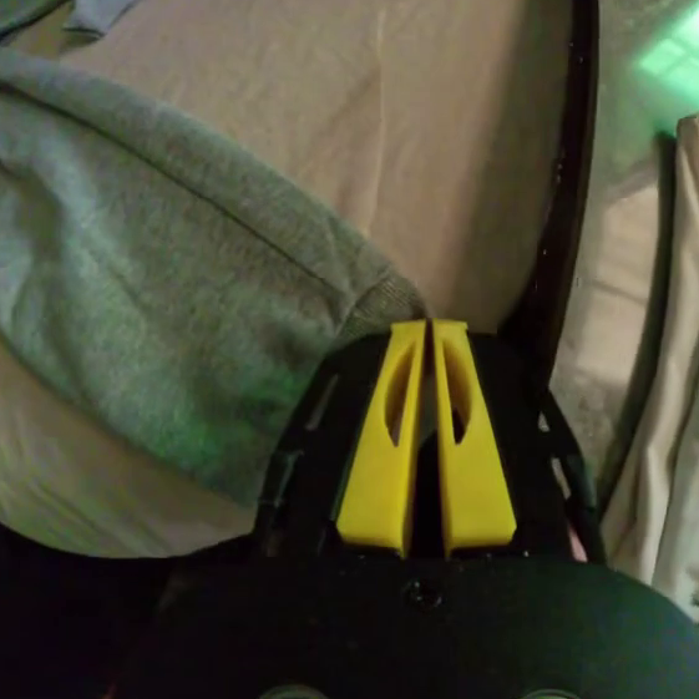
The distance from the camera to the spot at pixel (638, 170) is 202 millimeters.
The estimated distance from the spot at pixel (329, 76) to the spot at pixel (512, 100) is 188 millimeters.
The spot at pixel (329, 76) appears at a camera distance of 282 millimeters.
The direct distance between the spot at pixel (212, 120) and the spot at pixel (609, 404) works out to 428 millimeters.
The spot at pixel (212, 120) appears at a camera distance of 287 millimeters.
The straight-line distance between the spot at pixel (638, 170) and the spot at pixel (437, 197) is 183 millimeters.
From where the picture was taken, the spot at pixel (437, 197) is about 286 millimeters away.
